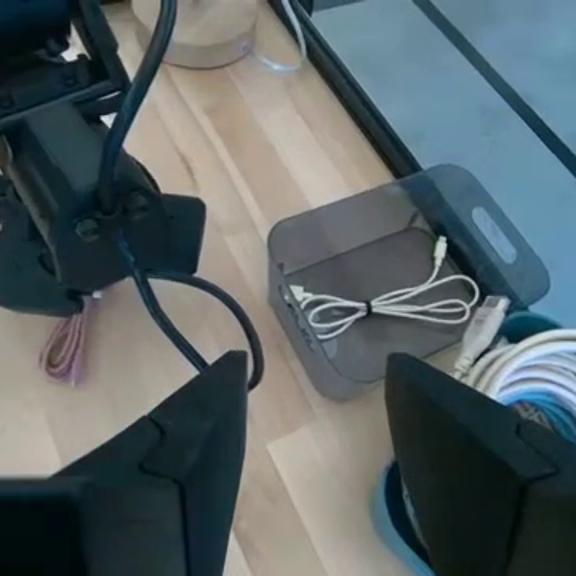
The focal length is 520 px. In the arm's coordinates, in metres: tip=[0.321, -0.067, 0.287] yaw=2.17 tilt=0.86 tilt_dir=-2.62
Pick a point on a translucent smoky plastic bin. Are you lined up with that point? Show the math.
Translucent smoky plastic bin: pixel (351, 248)
Where the gripper would land if it went straight down: (249, 508)
Error right in the picture ≈ 0.090 m
Error up in the picture ≈ 0.226 m
Picture right, in the arm's axes = (cos(yaw), sin(yaw)) = (cos(2.17), sin(2.17)) = (-0.564, 0.826)
Picture up, in the arm's axes = (-sin(yaw), cos(yaw)) = (-0.826, -0.564)
Move = error right * picture right + error up * picture up = 0.090 * (-0.564, 0.826) + 0.226 * (-0.826, -0.564) = (-0.237, -0.053) m
Goal = tip + move = (0.321, -0.067) + (-0.237, -0.053) = (0.084, -0.120) m
Length of the move = sqrt((-0.237)^2 + (-0.053)^2) = 0.243 m
Lined up (within 0.02 m)? 0.243 >= 0.02, so no
